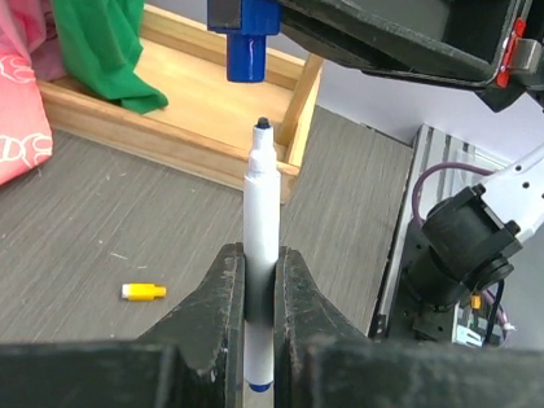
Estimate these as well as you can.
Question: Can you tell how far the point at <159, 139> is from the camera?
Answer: 57.5 centimetres.

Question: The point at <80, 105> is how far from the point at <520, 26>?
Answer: 50.4 centimetres.

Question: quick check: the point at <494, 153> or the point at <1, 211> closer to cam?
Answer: The point at <1, 211>.

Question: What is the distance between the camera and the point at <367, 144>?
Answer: 73.8 centimetres.

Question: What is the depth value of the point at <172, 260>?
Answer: 52.4 centimetres.

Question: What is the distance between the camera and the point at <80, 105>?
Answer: 55.8 centimetres.

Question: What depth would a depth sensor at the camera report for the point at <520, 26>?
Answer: 14.7 centimetres.

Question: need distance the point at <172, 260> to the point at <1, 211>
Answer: 17.9 centimetres.

